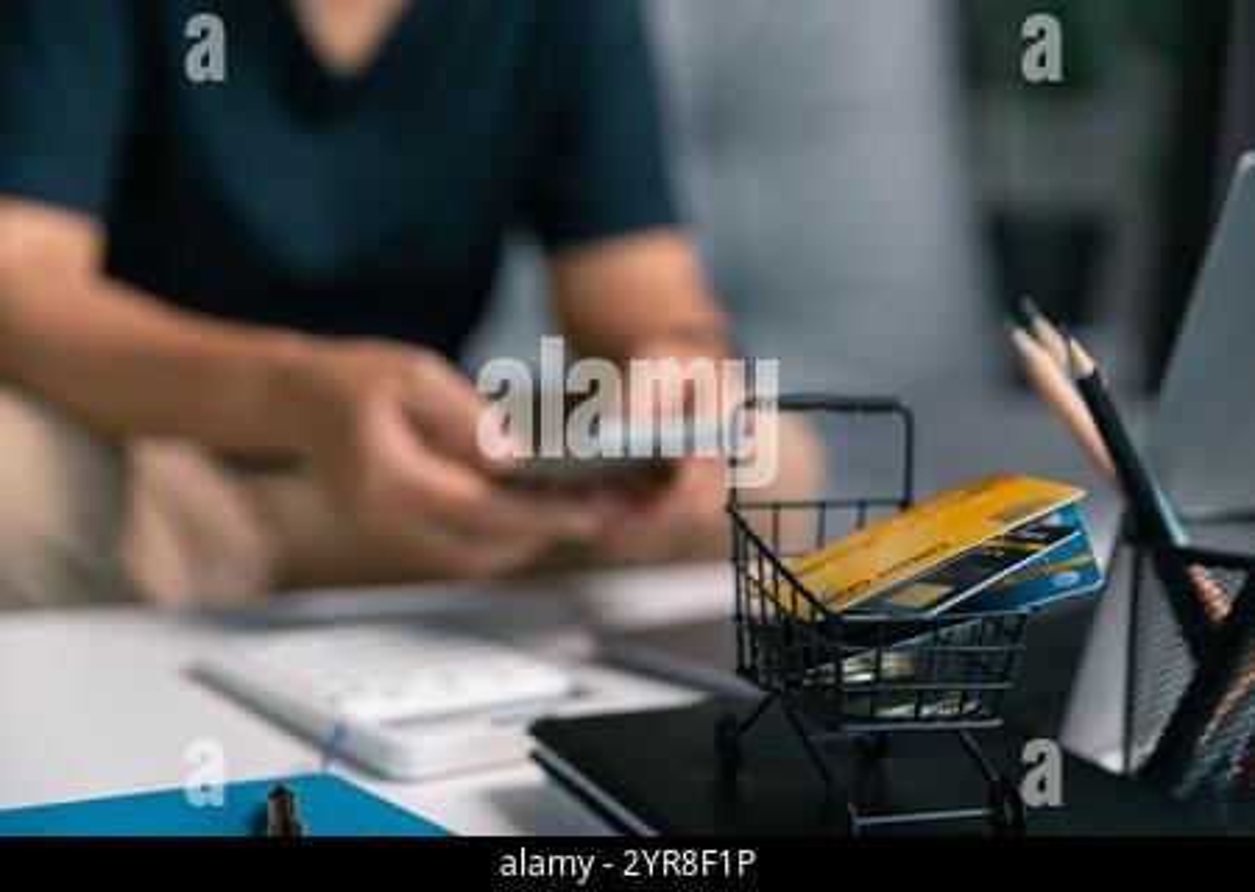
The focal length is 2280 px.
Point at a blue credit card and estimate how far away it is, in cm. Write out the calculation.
Location: (1047, 575)
Edges: (963, 609), (1091, 547)
Apparent size = sqrt((1091 - 963)**2 + (609 - 547)**2) = 142 px
Physical size ~ 3.8 cm
Depth = focal length * physical size / apparent size = 2280 * 3.8 / 142 = 61.0 cm
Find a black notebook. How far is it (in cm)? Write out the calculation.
Location: (790, 790)
Edges: (539, 762), (1220, 829)
Apparent size = sqrt((1220 - 539)**2 + (829 - 762)**2) = 684 px
Physical size ~ 19.7 cm
Depth = focal length * physical size / apparent size = 2280 * 19.7 / 684 = 65.7 cm
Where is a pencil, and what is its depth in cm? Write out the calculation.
Location: (1139, 478)
Edges: (1069, 341), (1217, 623)
Apparent size = sqrt((1217 - 1069)**2 + (623 - 341)**2) = 318 px
Physical size ~ 9.4 cm
Depth = focal length * physical size / apparent size = 2280 * 9.4 / 318 = 67.4 cm
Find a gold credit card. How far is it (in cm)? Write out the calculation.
Location: (921, 539)
Edges: (782, 595), (1072, 486)
Apparent size = sqrt((1072 - 782)**2 + (595 - 486)**2) = 310 px
Physical size ~ 8.6 cm
Depth = focal length * physical size / apparent size = 2280 * 8.6 / 310 = 63.3 cm
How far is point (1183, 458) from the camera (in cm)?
73.8
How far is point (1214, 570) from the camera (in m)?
0.655
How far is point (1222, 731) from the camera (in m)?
0.655
